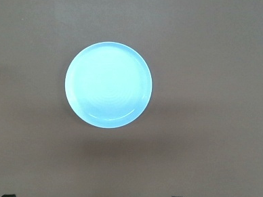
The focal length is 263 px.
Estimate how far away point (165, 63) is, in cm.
56.7
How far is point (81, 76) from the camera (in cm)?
56.6
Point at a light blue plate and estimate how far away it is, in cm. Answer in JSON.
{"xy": [108, 84], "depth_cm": 57.2}
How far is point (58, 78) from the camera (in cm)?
57.1
